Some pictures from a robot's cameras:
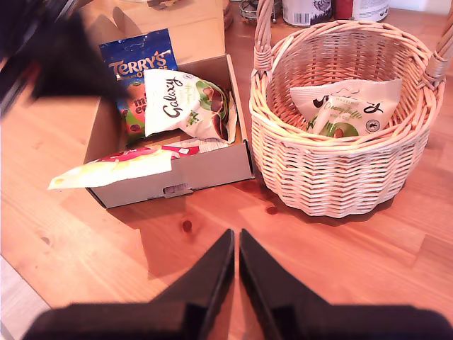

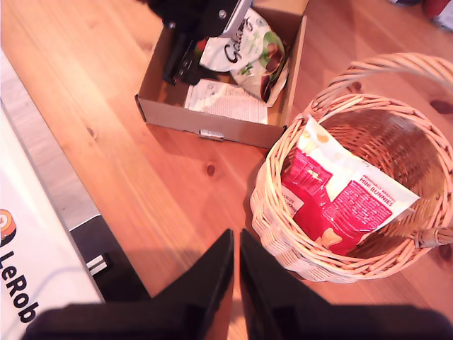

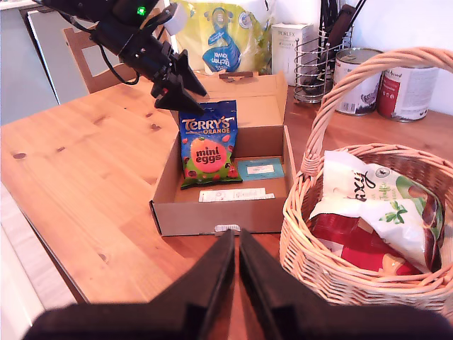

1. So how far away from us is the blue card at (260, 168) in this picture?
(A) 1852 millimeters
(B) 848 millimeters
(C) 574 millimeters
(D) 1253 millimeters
C
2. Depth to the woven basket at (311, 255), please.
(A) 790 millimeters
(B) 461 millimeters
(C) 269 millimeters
C
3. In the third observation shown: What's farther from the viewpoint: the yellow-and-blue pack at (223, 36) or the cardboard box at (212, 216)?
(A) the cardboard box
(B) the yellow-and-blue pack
B
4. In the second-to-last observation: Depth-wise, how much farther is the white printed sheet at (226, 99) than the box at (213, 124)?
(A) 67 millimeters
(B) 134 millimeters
A
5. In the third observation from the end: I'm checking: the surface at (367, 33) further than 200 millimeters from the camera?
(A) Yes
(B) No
A
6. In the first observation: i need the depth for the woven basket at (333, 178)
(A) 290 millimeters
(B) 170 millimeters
A
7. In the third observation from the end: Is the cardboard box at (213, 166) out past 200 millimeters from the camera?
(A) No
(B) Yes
B
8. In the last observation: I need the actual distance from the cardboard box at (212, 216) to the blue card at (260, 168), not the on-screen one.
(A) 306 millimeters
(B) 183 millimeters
B
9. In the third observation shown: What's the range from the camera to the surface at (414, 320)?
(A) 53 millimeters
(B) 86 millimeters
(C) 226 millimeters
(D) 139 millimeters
A
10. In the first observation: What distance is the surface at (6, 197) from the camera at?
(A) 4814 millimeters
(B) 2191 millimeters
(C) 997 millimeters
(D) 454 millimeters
D
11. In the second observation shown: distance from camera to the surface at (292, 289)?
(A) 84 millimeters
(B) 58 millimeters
A
